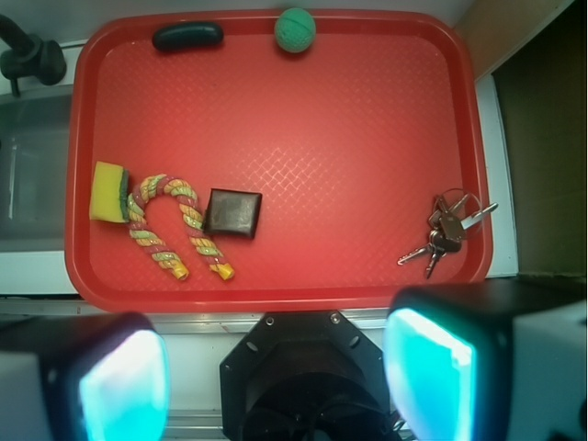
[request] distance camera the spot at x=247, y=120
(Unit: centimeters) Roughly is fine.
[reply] roughly 31 cm
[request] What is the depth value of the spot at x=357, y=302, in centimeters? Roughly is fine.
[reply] roughly 28 cm
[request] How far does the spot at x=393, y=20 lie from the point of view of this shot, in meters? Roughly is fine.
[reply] roughly 0.31 m
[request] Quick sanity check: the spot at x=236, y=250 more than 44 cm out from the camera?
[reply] no
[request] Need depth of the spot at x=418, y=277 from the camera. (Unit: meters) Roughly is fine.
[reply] roughly 0.30 m
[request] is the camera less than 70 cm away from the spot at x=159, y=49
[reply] yes
